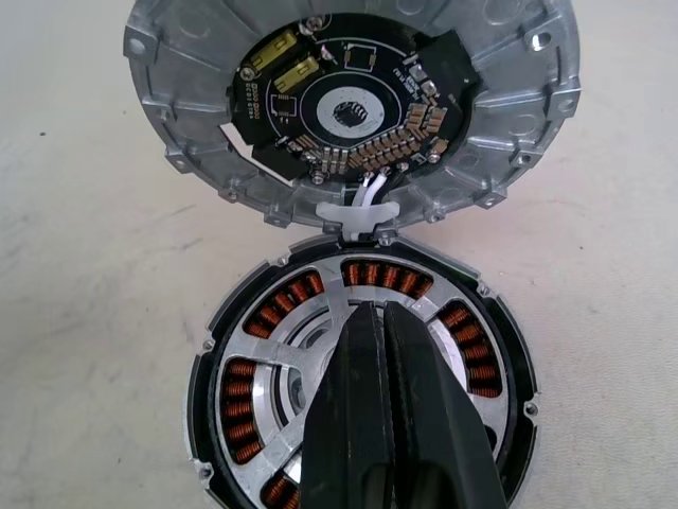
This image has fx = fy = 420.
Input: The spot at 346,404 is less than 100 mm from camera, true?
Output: yes
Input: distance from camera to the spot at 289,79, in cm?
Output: 8.6 cm
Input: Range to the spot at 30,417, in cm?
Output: 14.2 cm
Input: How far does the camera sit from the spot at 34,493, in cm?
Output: 12.8 cm
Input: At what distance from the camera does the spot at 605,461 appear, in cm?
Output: 11.4 cm
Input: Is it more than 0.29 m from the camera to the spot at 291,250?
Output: no
